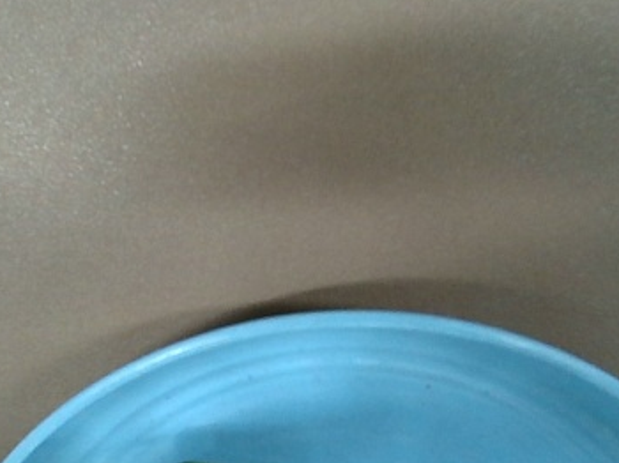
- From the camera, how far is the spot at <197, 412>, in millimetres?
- About 158 mm.
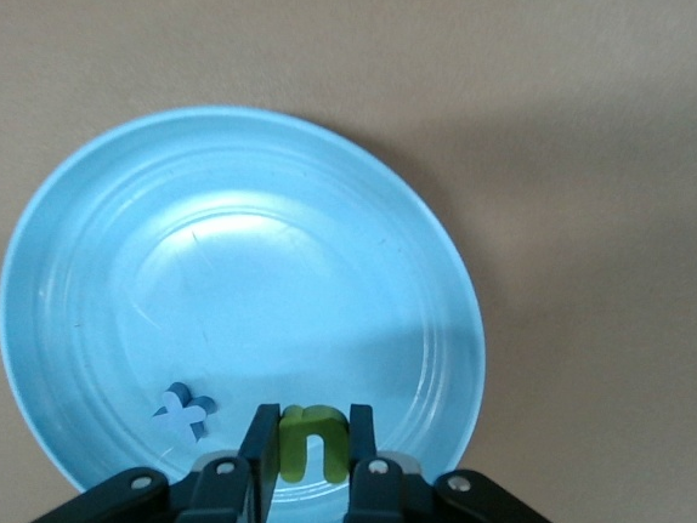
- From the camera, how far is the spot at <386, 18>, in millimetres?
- About 178 mm.
